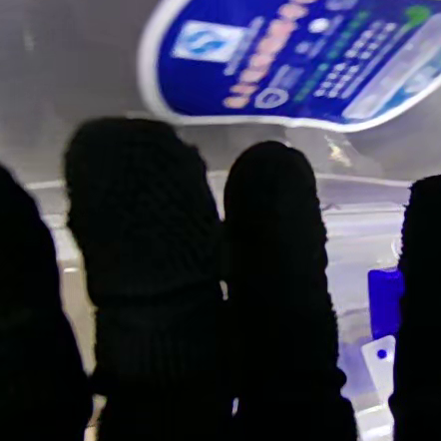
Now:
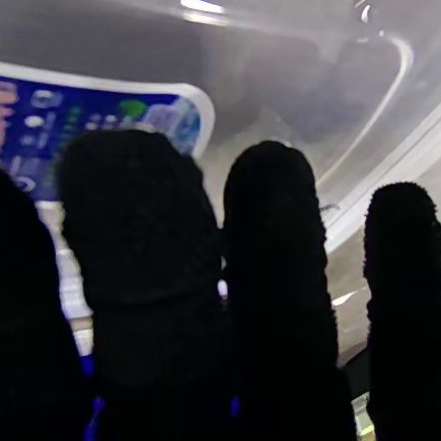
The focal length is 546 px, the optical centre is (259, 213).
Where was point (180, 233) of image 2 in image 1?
on the gripper
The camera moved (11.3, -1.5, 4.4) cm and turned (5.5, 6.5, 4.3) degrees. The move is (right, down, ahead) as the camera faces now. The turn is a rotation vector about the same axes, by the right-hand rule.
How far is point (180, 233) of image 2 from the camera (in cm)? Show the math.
Match in image 1: it moves with the camera, so can't triangulate
Estimated depth ≈ 6.8 cm
